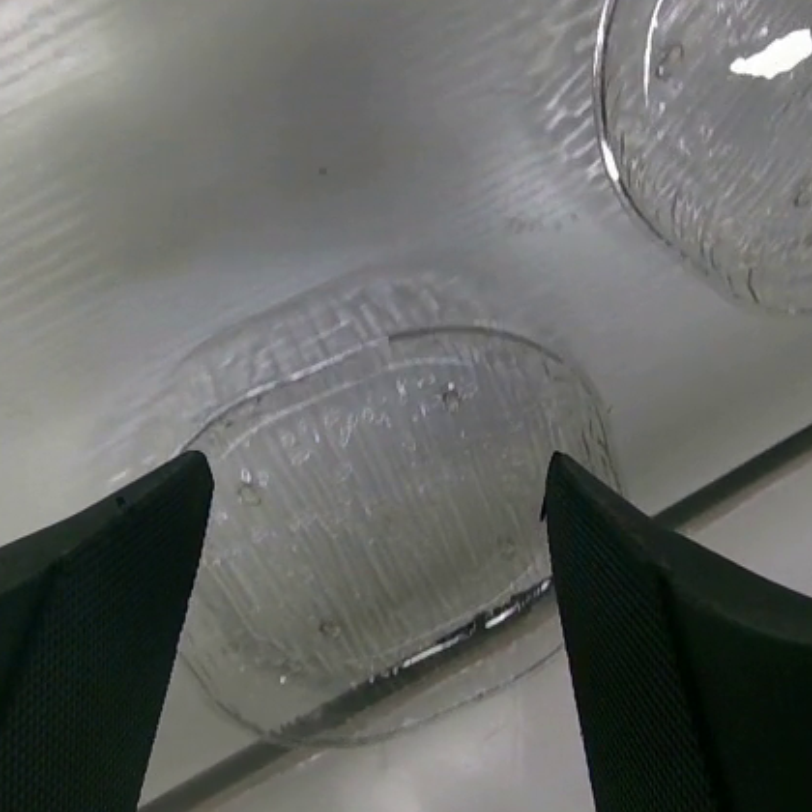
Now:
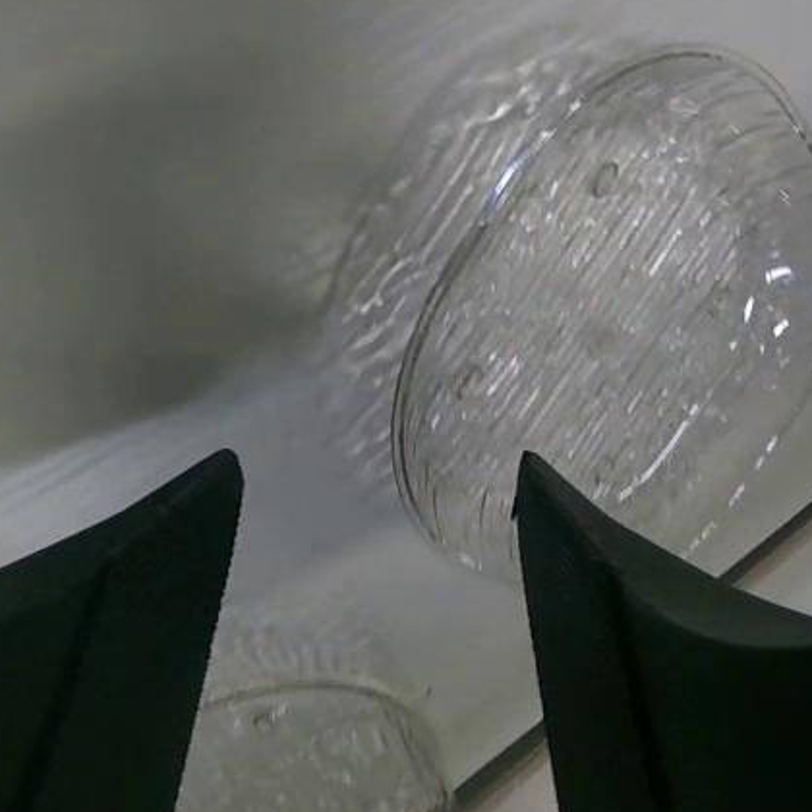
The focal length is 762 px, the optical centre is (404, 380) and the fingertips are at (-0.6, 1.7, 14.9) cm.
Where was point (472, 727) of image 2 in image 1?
[674, 454]
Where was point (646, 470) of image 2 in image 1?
out of view
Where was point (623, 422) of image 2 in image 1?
out of view
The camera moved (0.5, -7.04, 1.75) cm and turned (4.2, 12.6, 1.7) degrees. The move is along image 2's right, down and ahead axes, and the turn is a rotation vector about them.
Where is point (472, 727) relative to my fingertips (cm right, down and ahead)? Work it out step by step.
In image 1: (674, 454)
Lens distortion: small
Without the rotation = (674, 454) rotated by (-4.2, -12.6, -1.7) degrees = (501, 501)
Disparity in y = 501 − 727 = -226 px
Pixels from centre = 501 − 380 = 121 px
Depth = (focal length × move down − pixels from centre × move ahead) / disparity = (762 × (-7.04) − 121 × 1.75) / (-226) = (-5364.48 − 211.75) / (-226) = -5576.23 / (-226) = 24.7 cm
Right of the camera = (x − centre x) × depth / focal length = (472 − 404) × 24.7 / 762 = 2.2 cm
Down from the camera = (y − centre y) × depth / focal length = (727 − 380) × 24.7 / 762 = 11.2 cm
Offset = (right, down, depth) − fingertips = (2.2, 11.2, 24.7) − (-0.6, 1.7, 14.9) = (2.8, 9.5, 9.8) cm
Would closing now pinch that exact spot? no
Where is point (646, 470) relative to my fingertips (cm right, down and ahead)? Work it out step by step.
In image 1: out of view, so can't triangulate
Estimated depth ≈ 24.7 cm
Right of the camera = (x − centre x) × depth / focal length = (646 − 404) × 24.7 / 762 = 7.8 cm
Down from the camera = (y − centre y) × depth / focal length = (470 − 380) × 24.7 / 762 = 2.9 cm
Offset = (right, down, depth) − fingertips = (7.8, 2.9, 24.7) − (-0.6, 1.7, 14.9) = (8.4, 1.2, 9.8) cm
Would closing now pinch that exact spot? no
